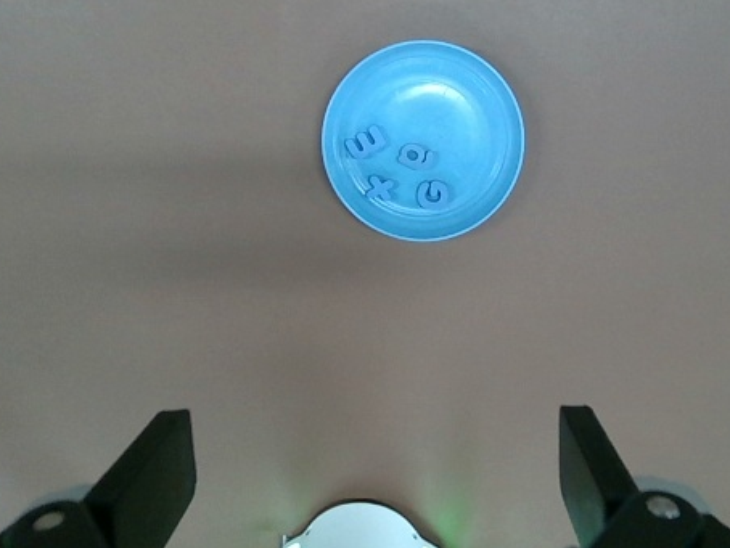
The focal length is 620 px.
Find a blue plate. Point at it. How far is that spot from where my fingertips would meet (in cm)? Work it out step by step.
Where the fingertips would meet: pixel (375, 418), depth ≈ 16.4 cm
Blue plate: pixel (422, 140), depth ≈ 62.8 cm
Ahead = object depth - fingertip depth = 62.8 - 16.4 = 46.4 cm
Right of the fingertips ≈ 1.6 cm
Down from the fingertips ≈ -11.2 cm
Distance = √(ahead² + right² + down²) = √(46.4² + 1.6² + (-11.2)²) = 47.8 cm
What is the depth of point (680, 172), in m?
0.636
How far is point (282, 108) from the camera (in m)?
0.626
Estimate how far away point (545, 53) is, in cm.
61.1
